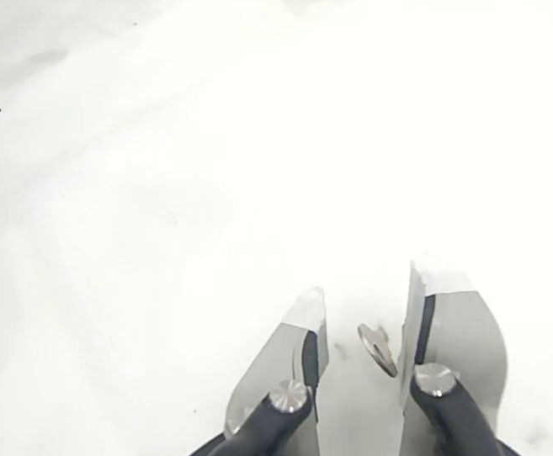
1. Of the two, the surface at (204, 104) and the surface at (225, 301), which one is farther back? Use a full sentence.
Depth comparison of the surface at (204, 104) and the surface at (225, 301): the farther is the surface at (204, 104).
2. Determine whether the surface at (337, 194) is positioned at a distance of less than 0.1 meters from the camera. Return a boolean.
false
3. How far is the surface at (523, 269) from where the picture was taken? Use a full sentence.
The image puts the surface at (523, 269) at a depth of 0.142 meters.
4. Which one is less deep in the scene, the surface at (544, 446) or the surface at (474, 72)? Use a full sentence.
Of the surface at (544, 446) and the surface at (474, 72), the camera is closer to the surface at (544, 446).
